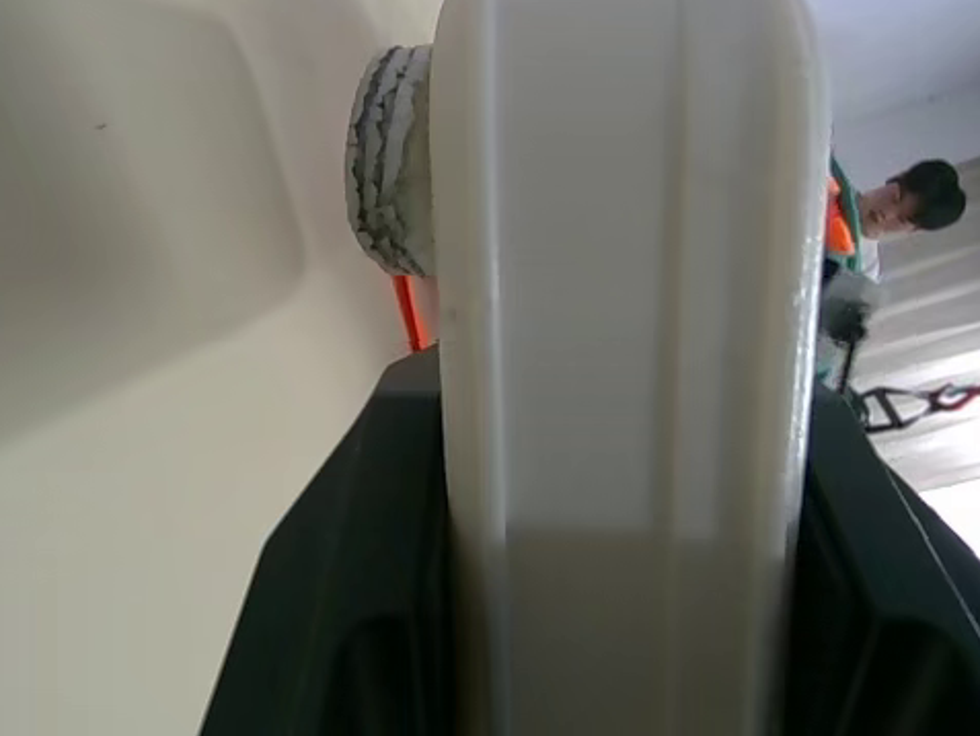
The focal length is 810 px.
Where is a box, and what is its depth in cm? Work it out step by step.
Position in the image: (625, 332)
Edges: (442, 379), (810, 379)
Apparent size = 810 - 442 = 368 px
Actual size ≈ 2.8 cm
Depth = focal length * actual size / apparent size = 810 * 2.8 / 368 = 6.2 cm
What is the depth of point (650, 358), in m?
0.061
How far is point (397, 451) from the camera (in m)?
0.068
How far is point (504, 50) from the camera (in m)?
0.062
